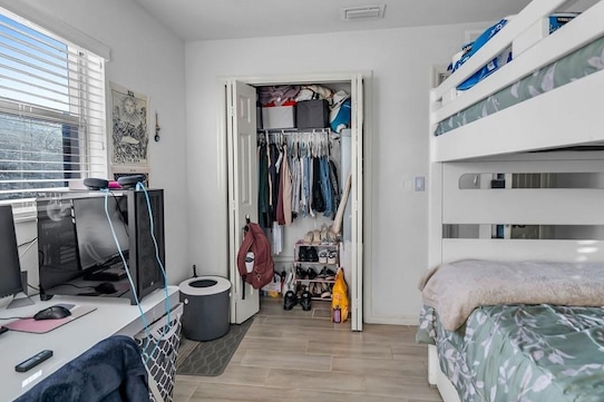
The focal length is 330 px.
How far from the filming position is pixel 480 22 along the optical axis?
254 centimetres

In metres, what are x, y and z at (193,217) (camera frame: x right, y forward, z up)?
(-0.99, 2.97, -0.15)

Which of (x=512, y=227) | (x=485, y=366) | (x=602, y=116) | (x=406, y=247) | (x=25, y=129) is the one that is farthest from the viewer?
(x=406, y=247)

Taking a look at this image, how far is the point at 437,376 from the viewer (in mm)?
1951

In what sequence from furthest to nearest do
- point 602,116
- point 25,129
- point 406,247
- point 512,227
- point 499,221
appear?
1. point 406,247
2. point 512,227
3. point 499,221
4. point 25,129
5. point 602,116

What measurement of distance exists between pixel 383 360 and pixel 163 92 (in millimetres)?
2553

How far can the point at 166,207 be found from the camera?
2.63 metres

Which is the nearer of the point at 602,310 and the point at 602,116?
the point at 602,116

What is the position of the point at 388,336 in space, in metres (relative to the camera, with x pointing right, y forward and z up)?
(0.67, 2.60, -1.05)

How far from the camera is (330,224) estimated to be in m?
3.33

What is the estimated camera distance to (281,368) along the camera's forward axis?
7.07 feet

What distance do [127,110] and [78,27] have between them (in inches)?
21.2

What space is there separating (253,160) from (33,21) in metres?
1.75

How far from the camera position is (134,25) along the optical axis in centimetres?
216

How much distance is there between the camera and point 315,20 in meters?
2.49

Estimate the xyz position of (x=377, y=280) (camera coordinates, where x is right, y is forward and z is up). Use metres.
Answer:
(0.64, 2.85, -0.67)

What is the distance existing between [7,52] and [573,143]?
212cm

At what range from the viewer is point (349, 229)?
2985mm

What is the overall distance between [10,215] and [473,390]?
1886 millimetres

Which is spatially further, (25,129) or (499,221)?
(499,221)

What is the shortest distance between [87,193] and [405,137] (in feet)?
7.47

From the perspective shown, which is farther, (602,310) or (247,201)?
(247,201)

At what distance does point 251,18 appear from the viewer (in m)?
2.44
